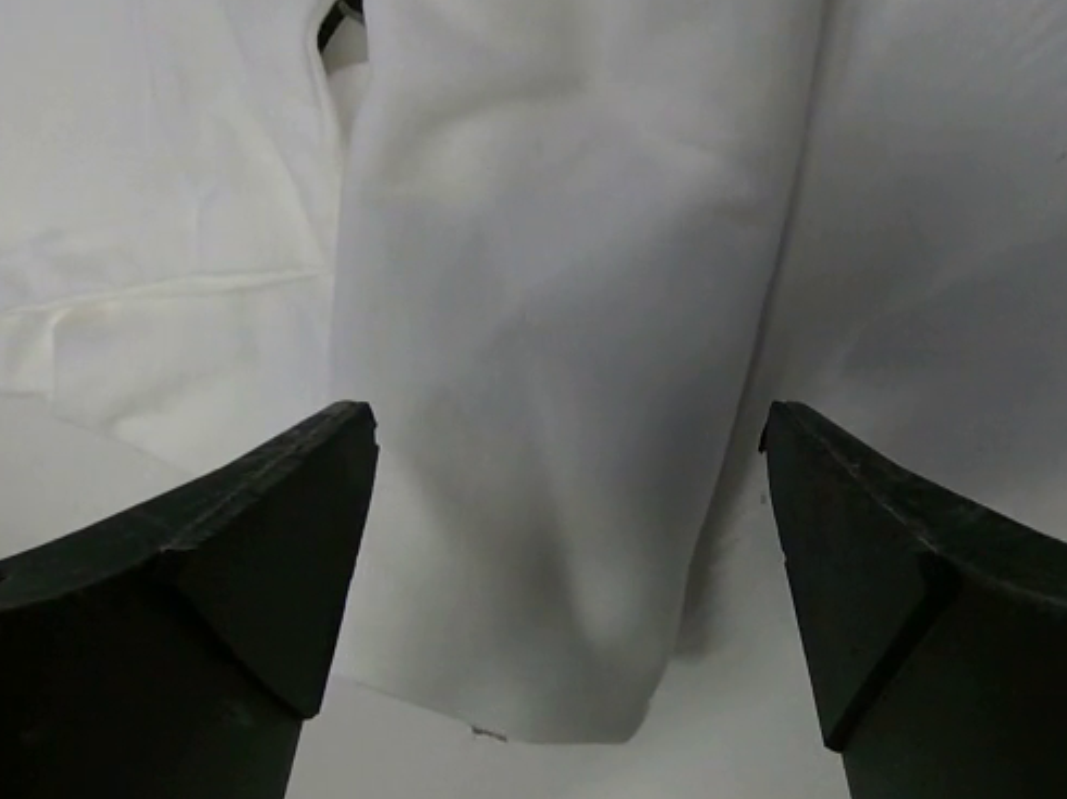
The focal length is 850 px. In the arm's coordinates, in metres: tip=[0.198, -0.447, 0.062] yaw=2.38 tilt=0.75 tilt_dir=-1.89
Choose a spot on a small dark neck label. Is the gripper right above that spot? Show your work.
Small dark neck label: at (342, 9)
Going straight down, the gripper lands at: (604, 390)
Error right in the picture ≈ -0.070 m
Error up in the picture ≈ 0.075 m
Picture right, in the arm's axes = (cos(yaw), sin(yaw)) = (cos(2.38), sin(2.38)) = (-0.724, 0.690)
Picture up, in the arm's axes = (-sin(yaw), cos(yaw)) = (-0.690, -0.724)
Move = error right · picture right + error up · picture up = -0.070 · (-0.724, 0.690) + 0.075 · (-0.690, -0.724) = (-0.001, -0.103) m
Target = tip + move = (0.198, -0.447) + (-0.001, -0.103) = (0.197, -0.550) m
Length of the move = √((-0.001)² + (-0.103)²) = 0.103 m
Lined up (within 0.02 m)? 0.103 ≥ 0.02, so no
